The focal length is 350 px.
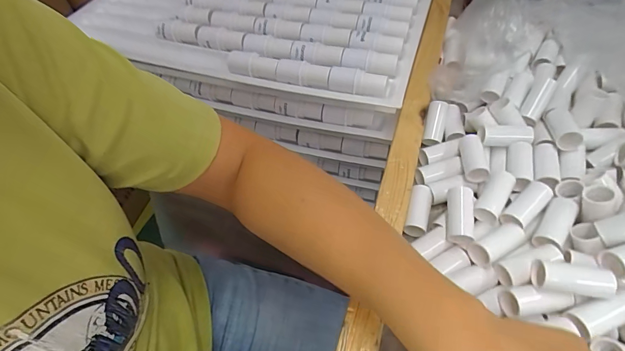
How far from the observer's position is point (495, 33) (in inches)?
15.30

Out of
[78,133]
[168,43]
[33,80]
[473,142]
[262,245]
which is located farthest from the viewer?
[262,245]

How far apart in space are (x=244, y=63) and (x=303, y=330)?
0.32m

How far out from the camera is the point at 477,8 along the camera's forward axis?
42.3 centimetres

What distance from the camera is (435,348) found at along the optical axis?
181 mm

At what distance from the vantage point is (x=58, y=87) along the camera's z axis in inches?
7.79

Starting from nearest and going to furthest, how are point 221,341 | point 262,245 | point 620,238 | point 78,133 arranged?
point 78,133 → point 620,238 → point 221,341 → point 262,245

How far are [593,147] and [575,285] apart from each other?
0.16 m

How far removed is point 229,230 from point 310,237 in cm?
48.6

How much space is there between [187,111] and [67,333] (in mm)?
159

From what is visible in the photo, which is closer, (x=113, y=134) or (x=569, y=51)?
(x=113, y=134)

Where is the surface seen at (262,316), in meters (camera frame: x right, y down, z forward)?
(-0.058, 0.165, 0.405)

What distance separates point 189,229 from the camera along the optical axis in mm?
737

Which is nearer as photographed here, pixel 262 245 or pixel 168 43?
pixel 168 43

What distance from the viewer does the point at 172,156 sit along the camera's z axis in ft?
0.78

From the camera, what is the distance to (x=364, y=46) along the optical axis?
1.213 ft

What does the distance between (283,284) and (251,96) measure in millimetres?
248

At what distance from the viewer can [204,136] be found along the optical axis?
260mm

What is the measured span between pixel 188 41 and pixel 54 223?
286mm

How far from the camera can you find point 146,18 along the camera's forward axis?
1.468ft

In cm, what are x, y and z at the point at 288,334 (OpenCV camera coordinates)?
(-2.8, 18.7, 41.0)

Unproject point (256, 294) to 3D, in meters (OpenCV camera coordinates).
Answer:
(-0.068, 0.145, 0.423)
